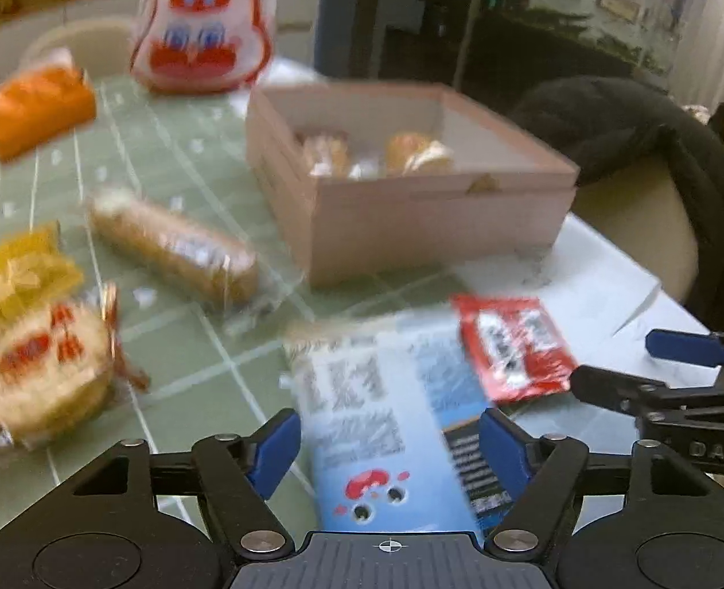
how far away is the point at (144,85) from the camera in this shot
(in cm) ~49.3 centimetres.
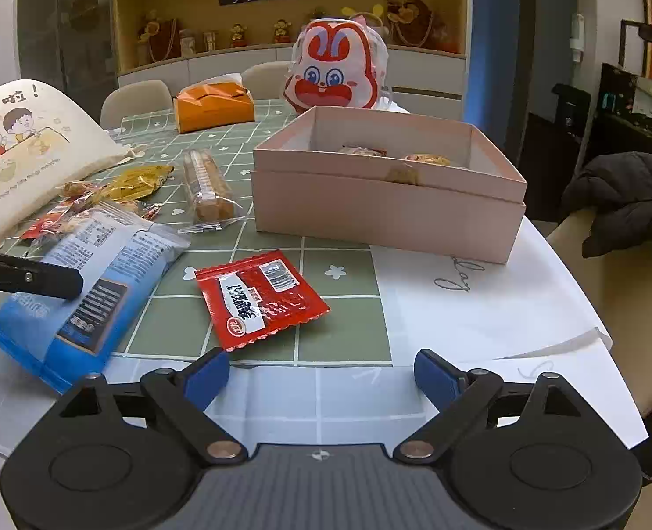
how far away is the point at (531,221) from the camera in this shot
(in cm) ~195.4 centimetres.
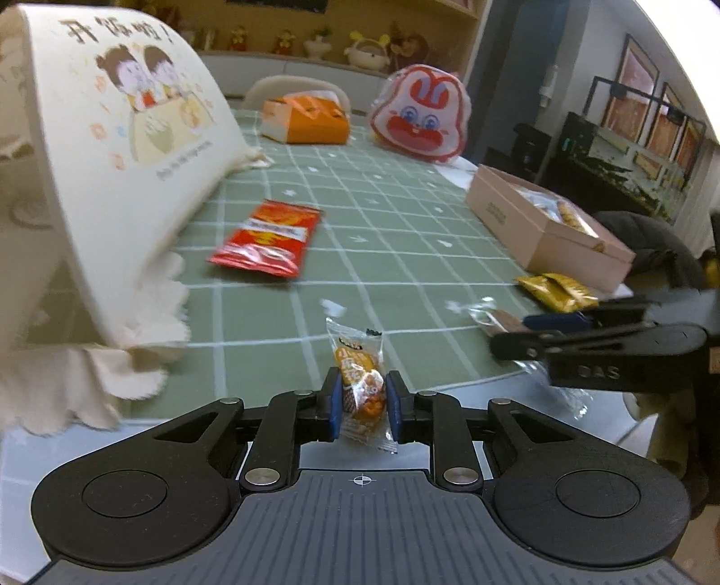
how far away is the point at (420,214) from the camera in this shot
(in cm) ~40.2 centimetres.
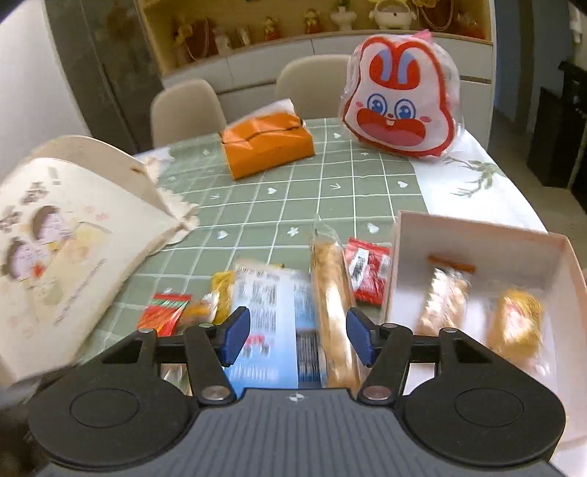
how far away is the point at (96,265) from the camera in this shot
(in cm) ~29.4 centimetres.
